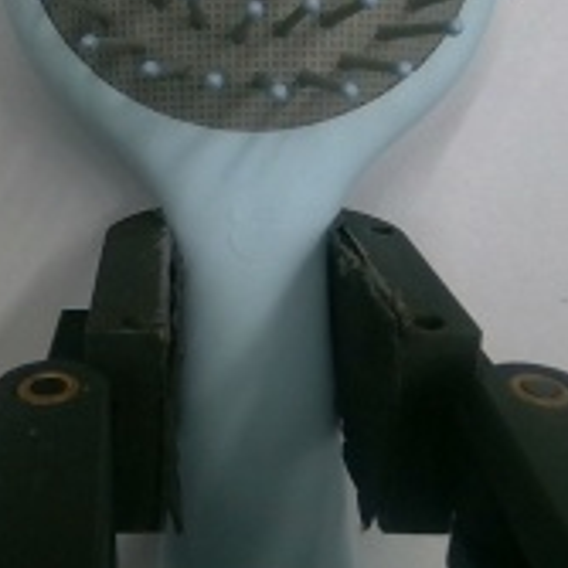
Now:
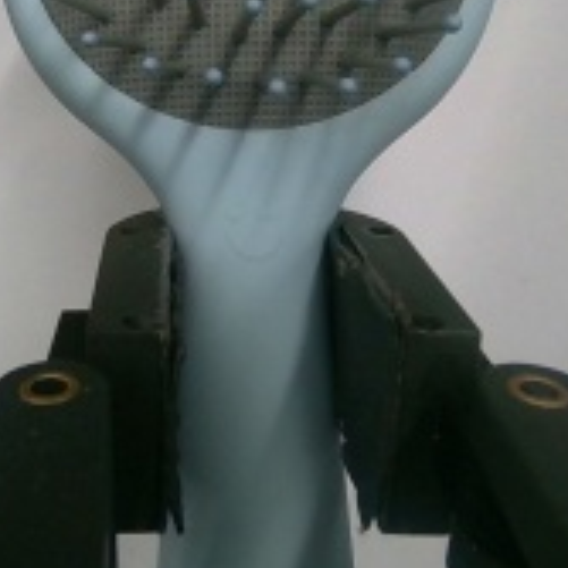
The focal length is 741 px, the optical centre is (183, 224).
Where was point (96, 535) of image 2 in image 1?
on the gripper
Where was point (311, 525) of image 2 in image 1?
on the gripper
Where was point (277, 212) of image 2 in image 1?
moved
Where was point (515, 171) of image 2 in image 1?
out of view
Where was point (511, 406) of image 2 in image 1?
on the gripper
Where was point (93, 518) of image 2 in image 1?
on the gripper
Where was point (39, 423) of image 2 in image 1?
on the gripper
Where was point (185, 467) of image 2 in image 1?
on the gripper
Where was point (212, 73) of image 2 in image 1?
moved
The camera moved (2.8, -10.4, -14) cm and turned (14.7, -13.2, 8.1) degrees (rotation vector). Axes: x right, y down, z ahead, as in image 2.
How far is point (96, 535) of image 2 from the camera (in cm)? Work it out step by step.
Match in image 1: it moves with the camera, so can't triangulate
Depth ≈ 5.3 cm
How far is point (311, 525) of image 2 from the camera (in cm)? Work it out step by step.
Match in image 1: it moves with the camera, so can't triangulate
Depth ≈ 9.2 cm
